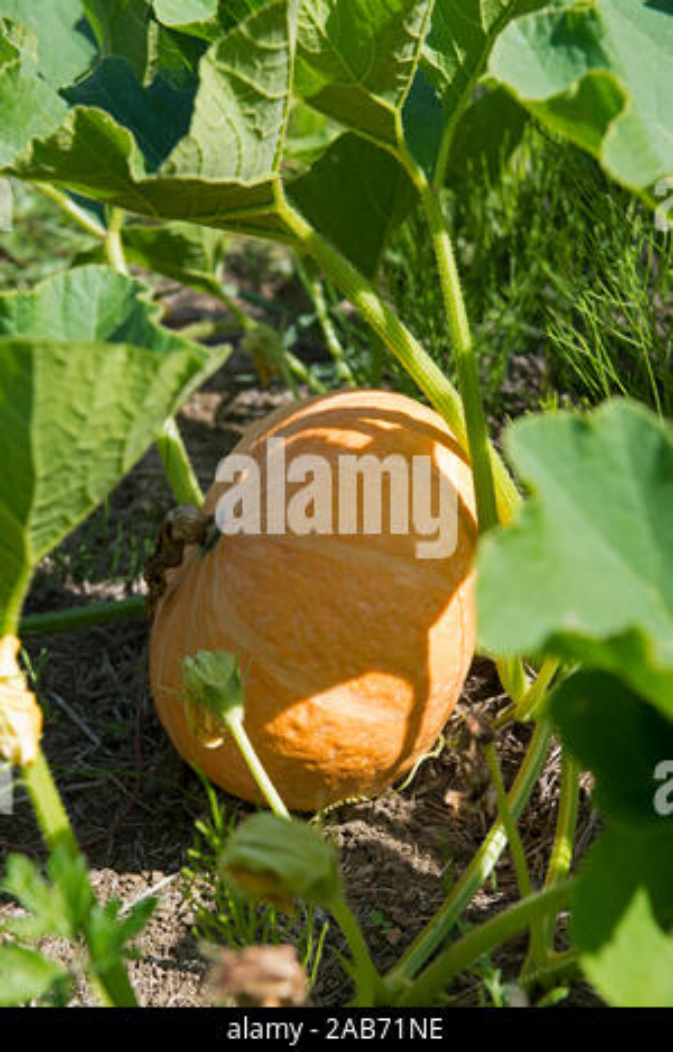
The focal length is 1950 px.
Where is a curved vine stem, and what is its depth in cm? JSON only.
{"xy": [398, 344], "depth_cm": 134.5}
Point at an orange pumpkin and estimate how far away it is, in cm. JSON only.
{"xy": [326, 615], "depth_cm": 130.7}
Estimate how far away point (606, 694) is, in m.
1.093
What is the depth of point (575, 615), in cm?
95.2
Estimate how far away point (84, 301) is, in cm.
120.2
